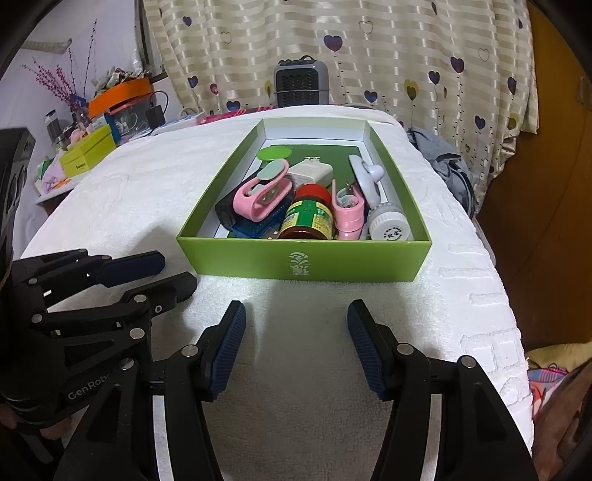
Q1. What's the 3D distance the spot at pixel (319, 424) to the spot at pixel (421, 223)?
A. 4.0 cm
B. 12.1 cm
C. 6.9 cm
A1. B.

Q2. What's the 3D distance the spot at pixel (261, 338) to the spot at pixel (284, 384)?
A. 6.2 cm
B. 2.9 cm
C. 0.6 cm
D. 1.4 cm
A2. B.

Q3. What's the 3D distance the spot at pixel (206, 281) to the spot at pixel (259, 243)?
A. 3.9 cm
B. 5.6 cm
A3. B.

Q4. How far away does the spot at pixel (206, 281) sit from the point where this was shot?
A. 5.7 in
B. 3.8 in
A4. A.

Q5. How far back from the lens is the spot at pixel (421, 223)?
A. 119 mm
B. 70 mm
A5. A.

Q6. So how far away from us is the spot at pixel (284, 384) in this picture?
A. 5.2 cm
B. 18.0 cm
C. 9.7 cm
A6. C.

